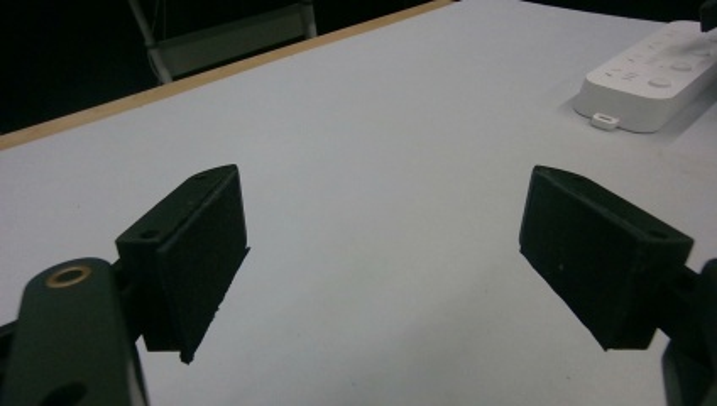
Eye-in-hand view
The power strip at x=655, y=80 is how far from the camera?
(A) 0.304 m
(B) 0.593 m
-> A
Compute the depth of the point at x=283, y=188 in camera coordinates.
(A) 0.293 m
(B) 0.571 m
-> A
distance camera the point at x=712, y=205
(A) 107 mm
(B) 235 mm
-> B
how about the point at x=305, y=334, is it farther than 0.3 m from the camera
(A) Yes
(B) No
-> B
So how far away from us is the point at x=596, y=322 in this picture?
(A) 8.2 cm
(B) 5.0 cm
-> A
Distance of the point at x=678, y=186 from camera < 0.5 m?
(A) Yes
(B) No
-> A
